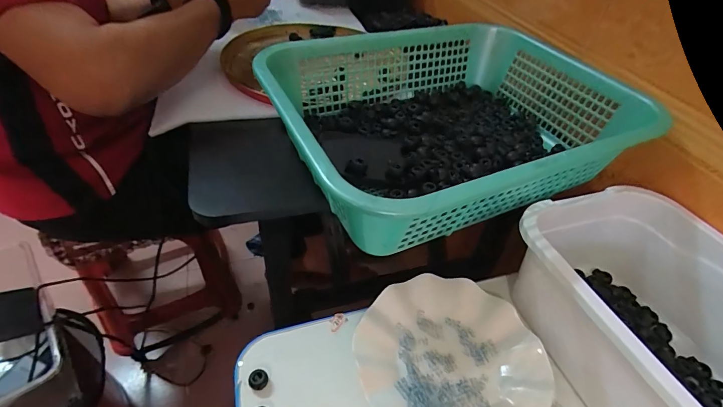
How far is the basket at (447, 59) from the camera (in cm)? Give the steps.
Endpoints: (341, 225), (662, 106)
True span ~ 39.7 cm
Span in pixels = sqrt((662 - 341)**2 + (225 - 106)**2) = 342 px
Focal length ~ 370 px
Distance = focal length * true span / span in pixels = 370 * 39.7 / 342 = 43.0 cm
